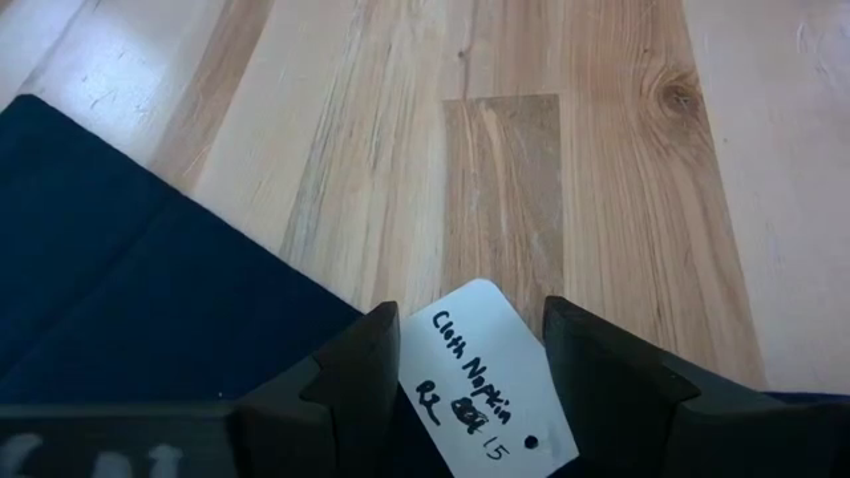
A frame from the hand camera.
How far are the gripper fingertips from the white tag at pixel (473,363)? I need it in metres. approximately 0.011 m
